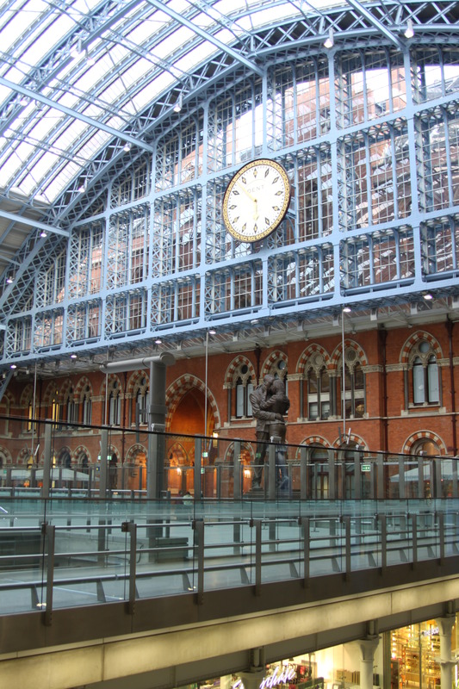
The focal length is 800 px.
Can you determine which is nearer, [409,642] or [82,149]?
[409,642]

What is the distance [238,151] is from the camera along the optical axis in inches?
1635

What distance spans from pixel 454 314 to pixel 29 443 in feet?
92.9

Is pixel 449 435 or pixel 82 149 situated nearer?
pixel 449 435

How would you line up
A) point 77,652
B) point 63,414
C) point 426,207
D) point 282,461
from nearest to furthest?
point 77,652
point 282,461
point 426,207
point 63,414

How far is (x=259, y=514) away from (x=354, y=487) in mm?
3492

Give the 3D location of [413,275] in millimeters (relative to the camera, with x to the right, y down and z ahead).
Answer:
(7772, -2924, 33719)

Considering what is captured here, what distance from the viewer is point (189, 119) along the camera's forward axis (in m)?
43.8

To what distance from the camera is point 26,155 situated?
4572 cm

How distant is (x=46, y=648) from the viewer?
725cm

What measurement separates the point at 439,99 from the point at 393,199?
14.7 feet

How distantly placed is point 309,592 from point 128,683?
2.85 metres

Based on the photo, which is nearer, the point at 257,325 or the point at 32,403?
the point at 257,325

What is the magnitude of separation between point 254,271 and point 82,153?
1483 cm

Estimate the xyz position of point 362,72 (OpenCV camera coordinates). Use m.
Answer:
(6.10, -12.43, 36.56)

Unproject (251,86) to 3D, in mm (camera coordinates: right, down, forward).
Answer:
(1143, -13166, 40812)

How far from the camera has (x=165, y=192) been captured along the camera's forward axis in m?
44.2

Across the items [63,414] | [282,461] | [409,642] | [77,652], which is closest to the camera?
[77,652]

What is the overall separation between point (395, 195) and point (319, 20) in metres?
9.41

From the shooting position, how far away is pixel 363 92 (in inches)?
1428

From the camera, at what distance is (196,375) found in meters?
45.0

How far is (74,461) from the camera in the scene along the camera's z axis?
869 cm

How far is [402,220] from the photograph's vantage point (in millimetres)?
33281
